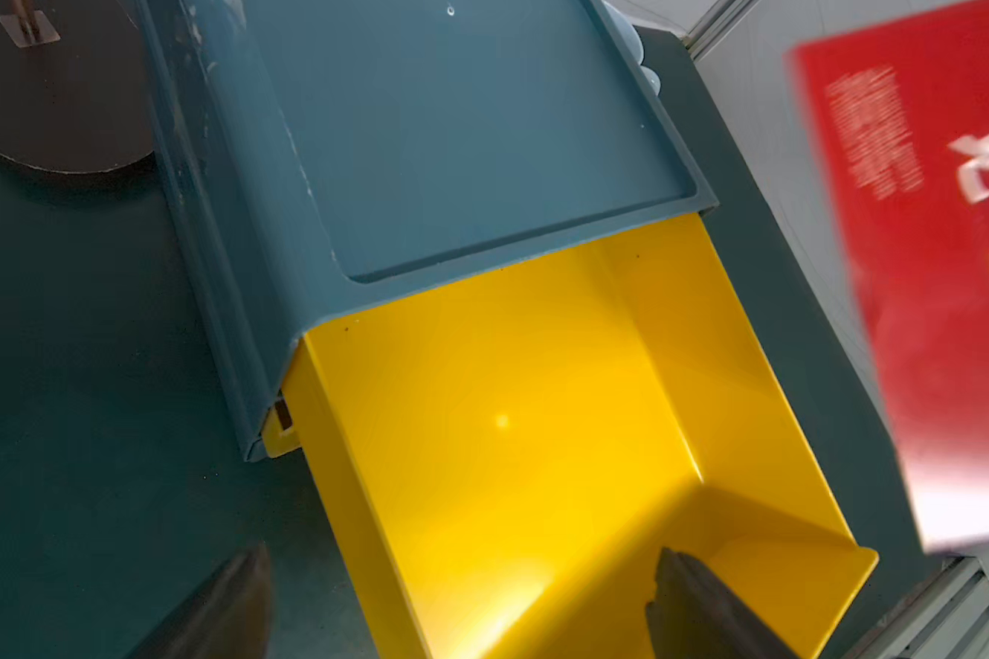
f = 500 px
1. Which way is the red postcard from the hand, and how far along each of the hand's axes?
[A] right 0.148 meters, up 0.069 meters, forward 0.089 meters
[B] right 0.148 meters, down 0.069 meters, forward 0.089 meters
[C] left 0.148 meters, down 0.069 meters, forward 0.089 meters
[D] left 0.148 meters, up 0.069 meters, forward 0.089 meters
[A] right 0.148 meters, up 0.069 meters, forward 0.089 meters
